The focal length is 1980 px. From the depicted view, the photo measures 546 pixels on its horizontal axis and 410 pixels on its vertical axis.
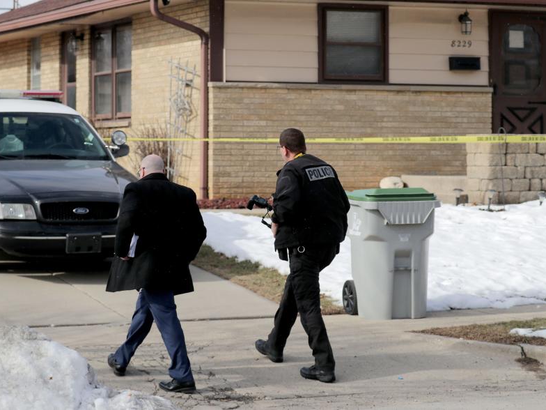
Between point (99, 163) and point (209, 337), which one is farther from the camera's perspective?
point (99, 163)

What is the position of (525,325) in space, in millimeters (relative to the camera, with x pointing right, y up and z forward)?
(2070, -991, 16225)

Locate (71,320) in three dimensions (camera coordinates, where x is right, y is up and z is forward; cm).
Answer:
(-169, -96, 1653)

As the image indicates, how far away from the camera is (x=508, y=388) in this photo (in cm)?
1318

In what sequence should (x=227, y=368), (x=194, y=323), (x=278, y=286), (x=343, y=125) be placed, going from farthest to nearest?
1. (x=343, y=125)
2. (x=278, y=286)
3. (x=194, y=323)
4. (x=227, y=368)

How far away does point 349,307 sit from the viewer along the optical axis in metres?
17.6

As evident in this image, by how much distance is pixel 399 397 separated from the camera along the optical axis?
12.5 m

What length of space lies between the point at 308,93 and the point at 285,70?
0.62 meters

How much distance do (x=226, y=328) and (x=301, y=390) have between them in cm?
352

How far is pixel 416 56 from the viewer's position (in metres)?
34.1

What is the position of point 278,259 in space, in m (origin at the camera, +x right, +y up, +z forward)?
(0.06, -0.60, 21.85)

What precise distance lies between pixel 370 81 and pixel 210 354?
19.8m

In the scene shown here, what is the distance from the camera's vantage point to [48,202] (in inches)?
761

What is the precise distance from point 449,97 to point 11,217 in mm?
16476

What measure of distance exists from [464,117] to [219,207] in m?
5.51

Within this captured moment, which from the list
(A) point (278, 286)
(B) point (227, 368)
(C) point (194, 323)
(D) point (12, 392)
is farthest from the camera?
(A) point (278, 286)

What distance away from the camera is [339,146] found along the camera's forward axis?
111ft

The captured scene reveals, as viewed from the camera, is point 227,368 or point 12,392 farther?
point 227,368

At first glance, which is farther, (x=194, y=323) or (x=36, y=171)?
(x=36, y=171)

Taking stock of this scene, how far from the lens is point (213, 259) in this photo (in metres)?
22.8

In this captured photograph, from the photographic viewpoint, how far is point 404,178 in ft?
110

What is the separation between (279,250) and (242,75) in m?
19.2

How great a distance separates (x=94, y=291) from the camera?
751 inches
